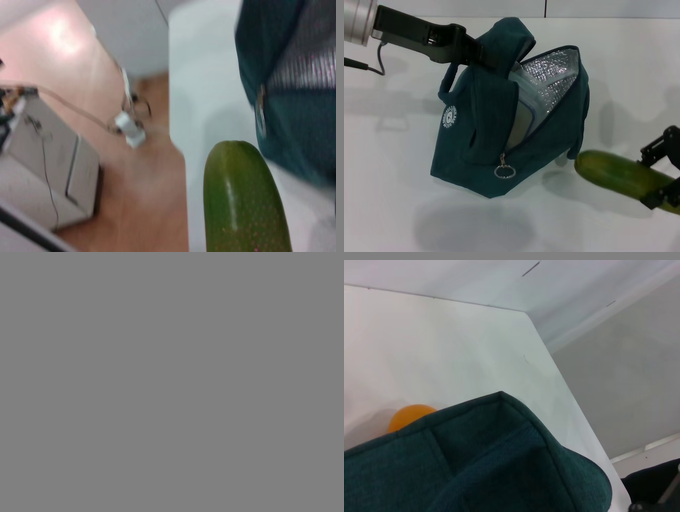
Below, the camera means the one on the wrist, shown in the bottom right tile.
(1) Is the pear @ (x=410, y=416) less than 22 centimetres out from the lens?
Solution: No.
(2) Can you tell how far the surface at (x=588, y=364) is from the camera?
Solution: Approx. 151.0 centimetres.
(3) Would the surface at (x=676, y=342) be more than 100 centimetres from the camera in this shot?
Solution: Yes.
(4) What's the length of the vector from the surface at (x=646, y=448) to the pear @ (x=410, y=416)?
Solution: Approx. 145.6 centimetres.
